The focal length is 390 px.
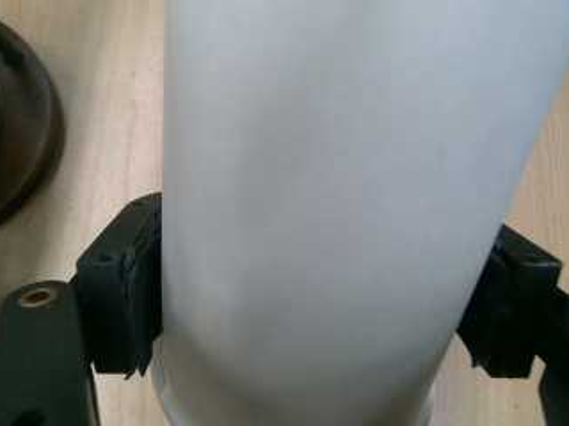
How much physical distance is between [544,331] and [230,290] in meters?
0.06

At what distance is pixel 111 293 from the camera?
0.07 m

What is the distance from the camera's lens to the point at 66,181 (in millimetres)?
158

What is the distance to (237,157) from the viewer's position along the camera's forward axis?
5.4cm

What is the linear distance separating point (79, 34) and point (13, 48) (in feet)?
0.11

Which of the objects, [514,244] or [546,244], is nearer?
[514,244]

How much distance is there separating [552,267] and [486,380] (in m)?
0.12

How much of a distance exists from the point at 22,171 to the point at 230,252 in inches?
5.13

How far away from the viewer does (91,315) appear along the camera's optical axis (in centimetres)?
6.7

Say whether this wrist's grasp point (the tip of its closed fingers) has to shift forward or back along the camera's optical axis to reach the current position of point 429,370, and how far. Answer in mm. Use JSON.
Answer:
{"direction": "back", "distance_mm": 37}

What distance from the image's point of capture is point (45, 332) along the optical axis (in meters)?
0.05

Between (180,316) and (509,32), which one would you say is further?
(180,316)

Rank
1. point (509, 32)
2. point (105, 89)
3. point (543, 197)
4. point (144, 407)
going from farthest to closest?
1. point (543, 197)
2. point (105, 89)
3. point (144, 407)
4. point (509, 32)

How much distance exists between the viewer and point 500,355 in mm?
75

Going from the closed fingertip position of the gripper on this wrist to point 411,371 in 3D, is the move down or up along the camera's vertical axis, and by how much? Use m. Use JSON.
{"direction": "down", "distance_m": 0.022}

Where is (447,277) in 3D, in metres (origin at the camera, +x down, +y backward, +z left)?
(0.010, -0.063, -0.025)

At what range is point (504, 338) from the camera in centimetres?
7.4

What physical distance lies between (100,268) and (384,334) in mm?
49

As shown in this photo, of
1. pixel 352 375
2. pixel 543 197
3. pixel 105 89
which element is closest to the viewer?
pixel 352 375

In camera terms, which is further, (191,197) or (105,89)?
(105,89)

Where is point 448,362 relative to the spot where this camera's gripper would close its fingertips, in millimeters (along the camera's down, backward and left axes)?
(57, -55, -67)

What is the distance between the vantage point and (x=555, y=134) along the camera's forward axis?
203 mm

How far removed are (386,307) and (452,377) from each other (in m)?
0.13

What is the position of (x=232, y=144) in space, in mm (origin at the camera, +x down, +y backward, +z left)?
(-10, -53, 7)

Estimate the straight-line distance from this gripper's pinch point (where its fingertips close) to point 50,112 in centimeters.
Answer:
11.8

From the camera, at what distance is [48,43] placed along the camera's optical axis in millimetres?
170

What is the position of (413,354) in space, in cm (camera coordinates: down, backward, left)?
(2.5, -6.9, -2.2)
